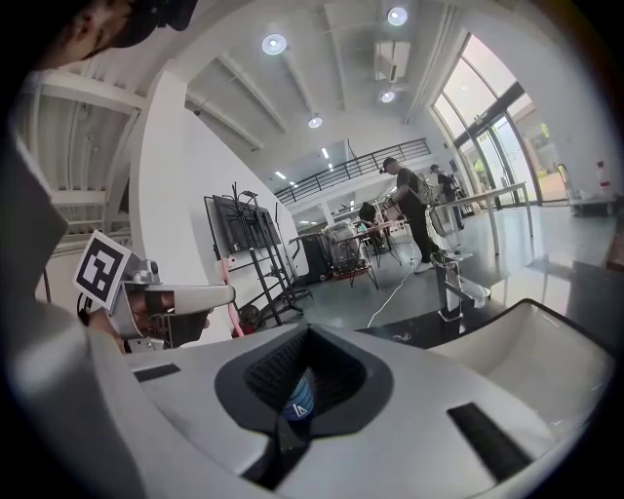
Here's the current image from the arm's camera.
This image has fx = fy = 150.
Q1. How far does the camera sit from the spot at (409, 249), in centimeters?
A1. 271.2

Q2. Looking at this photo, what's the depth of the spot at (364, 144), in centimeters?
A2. 492.1

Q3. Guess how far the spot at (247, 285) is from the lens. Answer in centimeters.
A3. 176.3

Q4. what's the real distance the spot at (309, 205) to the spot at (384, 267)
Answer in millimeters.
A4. 3912

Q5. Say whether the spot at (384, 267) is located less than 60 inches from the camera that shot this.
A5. no

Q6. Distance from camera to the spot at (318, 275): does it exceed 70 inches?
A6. yes

